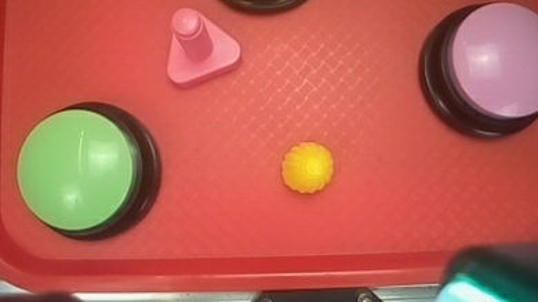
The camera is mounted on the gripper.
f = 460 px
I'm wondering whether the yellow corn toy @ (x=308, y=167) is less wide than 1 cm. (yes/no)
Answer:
no
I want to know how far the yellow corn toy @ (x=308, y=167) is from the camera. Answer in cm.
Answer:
It's about 27.7 cm away.
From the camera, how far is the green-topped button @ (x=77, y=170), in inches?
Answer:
Approximately 10.0 in.
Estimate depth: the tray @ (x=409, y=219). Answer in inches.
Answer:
11.8 in, roughly.
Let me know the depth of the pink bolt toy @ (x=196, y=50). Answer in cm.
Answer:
I'd say 28.9 cm.
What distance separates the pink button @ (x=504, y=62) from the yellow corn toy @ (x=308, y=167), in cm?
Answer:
It's about 13.3 cm.
